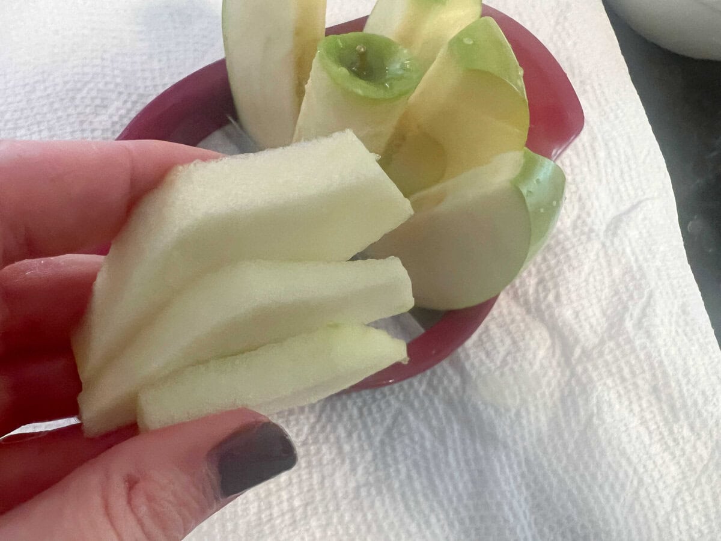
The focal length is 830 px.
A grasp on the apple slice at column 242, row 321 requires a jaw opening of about 0.015 metres.
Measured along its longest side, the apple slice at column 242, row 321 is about 0.060 metres.
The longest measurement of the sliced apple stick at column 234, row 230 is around 0.060 metres.
